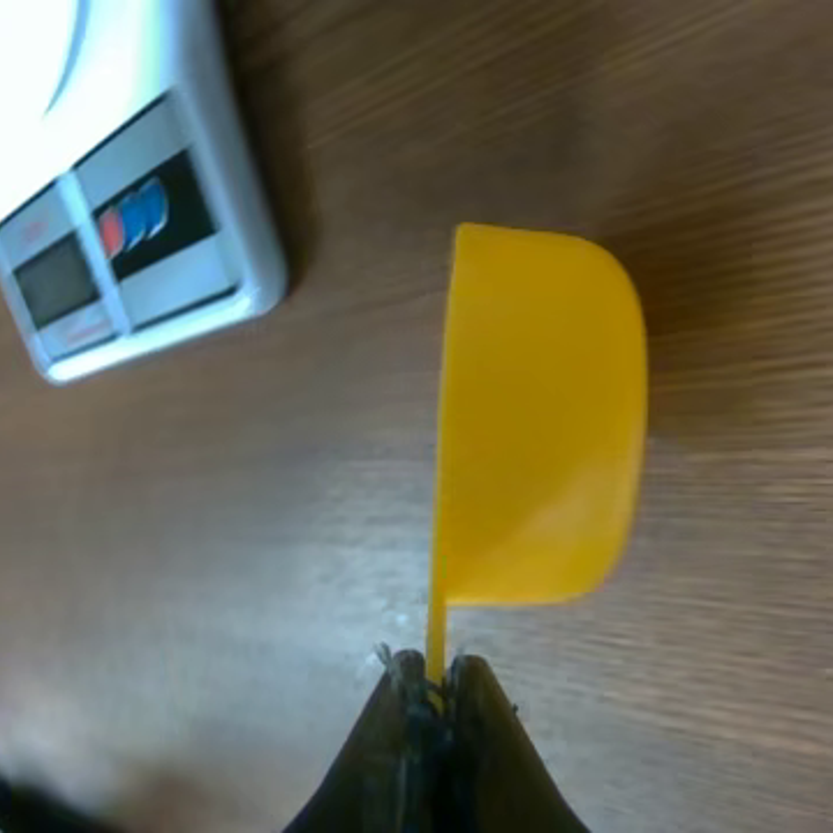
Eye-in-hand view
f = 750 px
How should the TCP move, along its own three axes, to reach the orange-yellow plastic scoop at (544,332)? Shift 0.013 m right, 0.038 m up and 0.029 m forward.
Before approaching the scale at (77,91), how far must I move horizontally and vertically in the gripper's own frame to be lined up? The alignment correction needed for the scale at (77,91) in the tool frame is 0.114 m left and 0.067 m up.
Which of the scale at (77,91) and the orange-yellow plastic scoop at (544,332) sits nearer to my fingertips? Closest is the orange-yellow plastic scoop.
